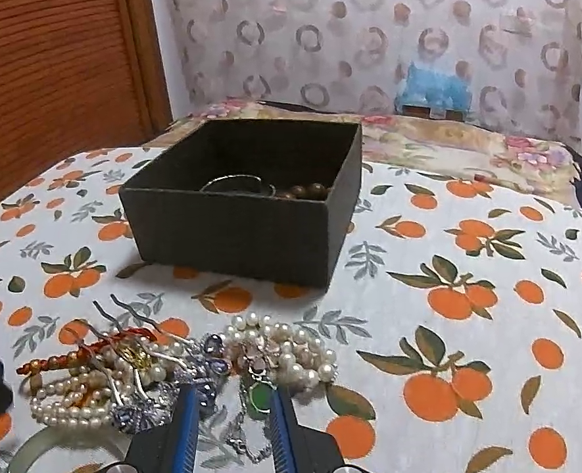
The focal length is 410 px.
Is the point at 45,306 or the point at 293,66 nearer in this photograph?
the point at 45,306

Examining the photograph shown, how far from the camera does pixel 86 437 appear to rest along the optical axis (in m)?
0.152

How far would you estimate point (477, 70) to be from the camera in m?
1.784

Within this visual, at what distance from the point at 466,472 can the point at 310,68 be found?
2.166 metres

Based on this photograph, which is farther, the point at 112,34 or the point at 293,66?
the point at 293,66

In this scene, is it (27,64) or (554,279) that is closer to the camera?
(554,279)

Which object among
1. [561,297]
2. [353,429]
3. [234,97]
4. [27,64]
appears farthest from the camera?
[234,97]

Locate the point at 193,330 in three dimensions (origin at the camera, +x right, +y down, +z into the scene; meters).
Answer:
(-0.052, 0.050, 0.208)

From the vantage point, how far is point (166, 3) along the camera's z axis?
200.5 cm

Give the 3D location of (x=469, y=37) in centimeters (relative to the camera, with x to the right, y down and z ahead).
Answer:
(91.2, -101.5, 172.2)

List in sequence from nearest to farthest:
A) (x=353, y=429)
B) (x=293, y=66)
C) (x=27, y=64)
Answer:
(x=353, y=429) < (x=27, y=64) < (x=293, y=66)

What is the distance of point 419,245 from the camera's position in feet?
0.860

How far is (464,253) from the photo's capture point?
0.253 m

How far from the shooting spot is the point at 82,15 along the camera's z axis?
3.263 feet

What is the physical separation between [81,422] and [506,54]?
2.183 m

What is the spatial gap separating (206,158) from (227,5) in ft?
6.737

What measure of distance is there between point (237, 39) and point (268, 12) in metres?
0.240

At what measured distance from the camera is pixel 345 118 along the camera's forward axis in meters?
1.415

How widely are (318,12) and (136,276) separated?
203.1 cm

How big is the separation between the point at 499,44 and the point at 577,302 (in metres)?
1.981

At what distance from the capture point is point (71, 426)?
15.5 cm

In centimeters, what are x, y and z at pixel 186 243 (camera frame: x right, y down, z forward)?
(-6.3, 0.3, 23.9)

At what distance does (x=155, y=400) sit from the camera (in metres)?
0.156
